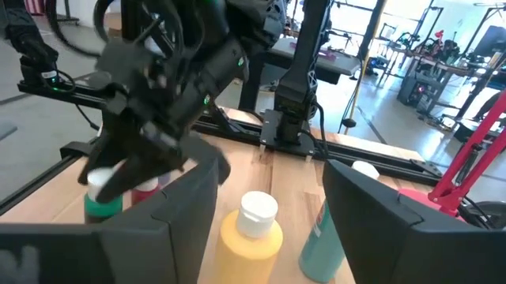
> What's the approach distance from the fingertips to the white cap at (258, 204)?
2.4 in.
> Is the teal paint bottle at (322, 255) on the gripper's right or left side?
Right.
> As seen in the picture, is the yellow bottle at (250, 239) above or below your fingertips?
Below.
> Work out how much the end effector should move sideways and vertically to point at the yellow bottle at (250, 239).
Left by 0.4 in, then down by 3.0 in.
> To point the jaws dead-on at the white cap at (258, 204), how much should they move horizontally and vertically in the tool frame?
Left by 0.2 in, then down by 2.0 in.
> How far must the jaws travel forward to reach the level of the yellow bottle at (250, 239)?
2.1 in.
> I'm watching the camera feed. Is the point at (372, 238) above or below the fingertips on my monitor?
Below.
